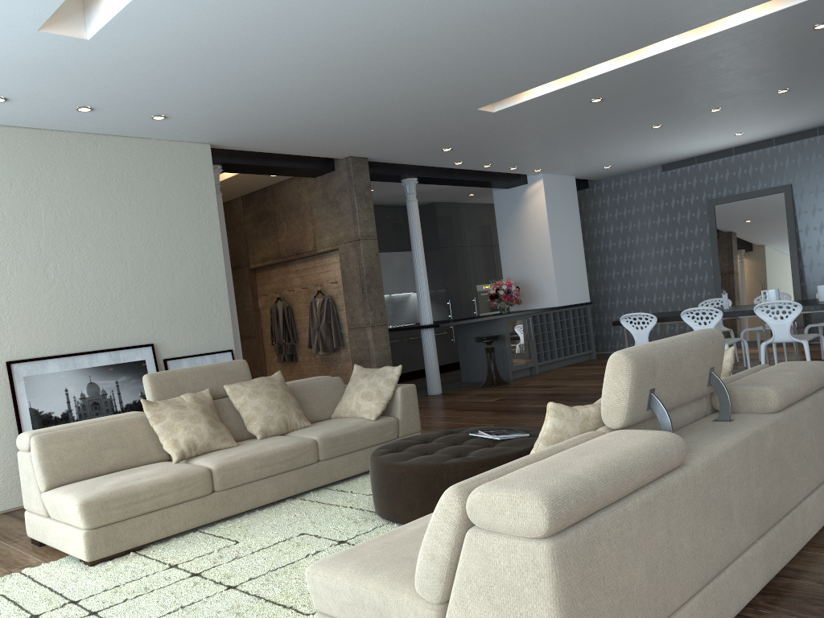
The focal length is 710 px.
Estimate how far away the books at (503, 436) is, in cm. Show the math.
Opposite edges: (469, 434), (529, 436)
Actual size: about 35.2 cm
Size in the image = sqrt((529 - 469)^2 + (436 - 434)^2) = 60 px
Depth = focal length * actual size / size in the image = 710 * 35.2 / 60 = 416.5 cm
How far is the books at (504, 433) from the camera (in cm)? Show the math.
Opposite edges: (471, 434), (529, 433)
Actual size: about 34.0 cm
Size in the image = sqrt((529 - 471)^2 + (434 - 433)^2) = 58 px
Depth = focal length * actual size / size in the image = 710 * 34.0 / 58 = 416.2 cm
